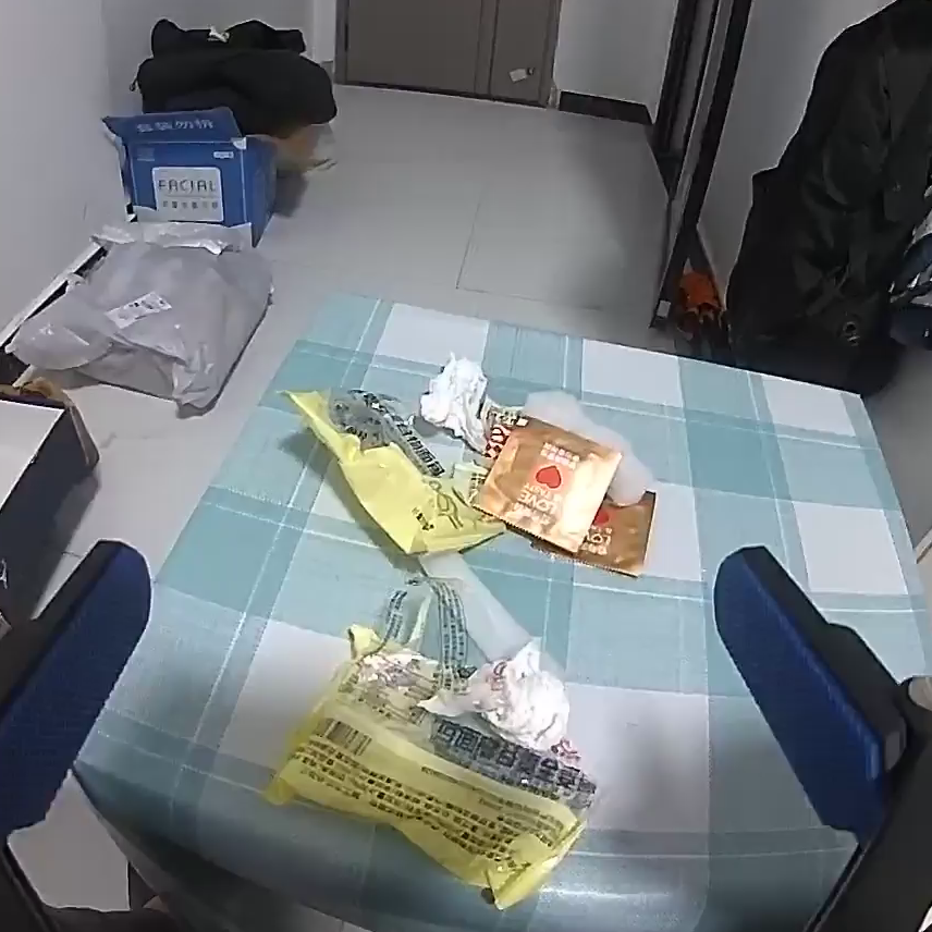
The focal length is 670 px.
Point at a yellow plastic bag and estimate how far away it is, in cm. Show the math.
Position in the image: (419, 510)
Endpoints: (362, 505), (403, 452)
Span in the image = √((403 − 362)² + (505 − 452)²) = 67 px
Actual span ≈ 3.4 cm
Distance from the camera = focal length × actual span ÷ span in the image = 670 × 3.4 ÷ 67 = 34.0 cm
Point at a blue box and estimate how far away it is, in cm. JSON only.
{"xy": [189, 166], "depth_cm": 127.8}
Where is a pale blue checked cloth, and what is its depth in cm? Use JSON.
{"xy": [703, 849], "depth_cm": 21.9}
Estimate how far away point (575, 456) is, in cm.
36.4
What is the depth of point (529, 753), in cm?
25.9
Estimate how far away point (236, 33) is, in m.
1.23
